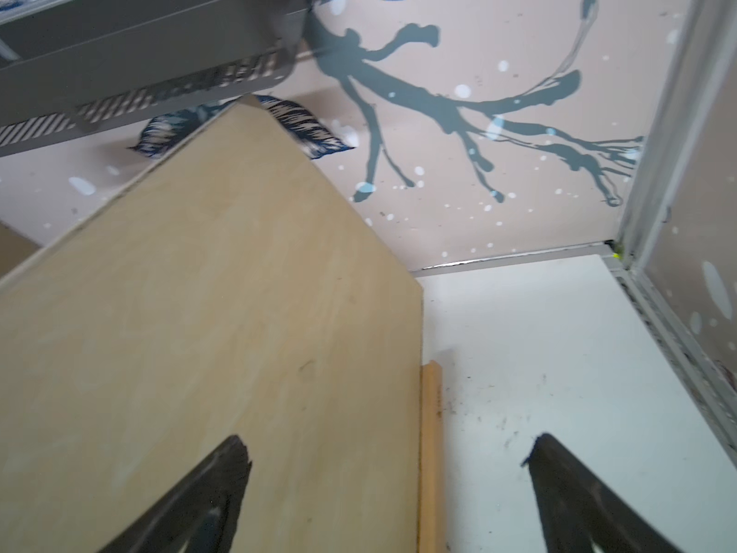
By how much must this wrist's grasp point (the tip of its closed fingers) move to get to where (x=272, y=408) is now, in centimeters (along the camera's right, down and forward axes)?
(-6.7, 2.8, 10.5)

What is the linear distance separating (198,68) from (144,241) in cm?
15.6

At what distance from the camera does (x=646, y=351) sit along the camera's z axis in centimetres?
34.7

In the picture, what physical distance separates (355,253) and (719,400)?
0.45 metres

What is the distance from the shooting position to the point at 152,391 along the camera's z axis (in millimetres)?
156

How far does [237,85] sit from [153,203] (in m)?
0.14

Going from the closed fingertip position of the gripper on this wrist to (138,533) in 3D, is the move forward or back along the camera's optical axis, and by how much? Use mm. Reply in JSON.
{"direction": "back", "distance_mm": 31}

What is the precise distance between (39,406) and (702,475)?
0.47 meters

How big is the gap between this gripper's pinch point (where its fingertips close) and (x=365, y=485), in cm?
16.9

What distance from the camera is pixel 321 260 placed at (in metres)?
0.29

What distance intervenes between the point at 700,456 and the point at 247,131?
500mm

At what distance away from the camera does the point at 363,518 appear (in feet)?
0.73

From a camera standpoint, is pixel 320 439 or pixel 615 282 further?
pixel 615 282

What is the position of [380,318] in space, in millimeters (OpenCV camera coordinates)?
(14, 41, 328)

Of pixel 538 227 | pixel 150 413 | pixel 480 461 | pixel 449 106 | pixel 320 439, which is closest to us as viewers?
pixel 150 413

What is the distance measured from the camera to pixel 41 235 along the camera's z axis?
0.61m

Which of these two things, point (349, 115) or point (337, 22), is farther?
point (349, 115)

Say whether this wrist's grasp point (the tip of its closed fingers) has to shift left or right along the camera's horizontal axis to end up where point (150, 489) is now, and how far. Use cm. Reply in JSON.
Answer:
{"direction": "left", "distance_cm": 10.2}

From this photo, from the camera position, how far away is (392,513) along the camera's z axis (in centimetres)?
24.6

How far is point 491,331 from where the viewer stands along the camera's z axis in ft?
1.39

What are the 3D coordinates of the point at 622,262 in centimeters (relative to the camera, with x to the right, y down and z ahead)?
(40.8, -2.1, 47.0)

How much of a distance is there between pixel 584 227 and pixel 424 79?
34.1 centimetres

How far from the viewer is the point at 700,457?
0.27 meters

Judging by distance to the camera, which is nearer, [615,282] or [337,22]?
[337,22]

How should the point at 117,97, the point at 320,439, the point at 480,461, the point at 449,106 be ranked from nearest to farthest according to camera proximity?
the point at 320,439, the point at 117,97, the point at 480,461, the point at 449,106

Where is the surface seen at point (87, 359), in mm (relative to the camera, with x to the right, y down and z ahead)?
(-121, 34, 144)

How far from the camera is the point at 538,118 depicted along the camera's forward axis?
1.293 ft
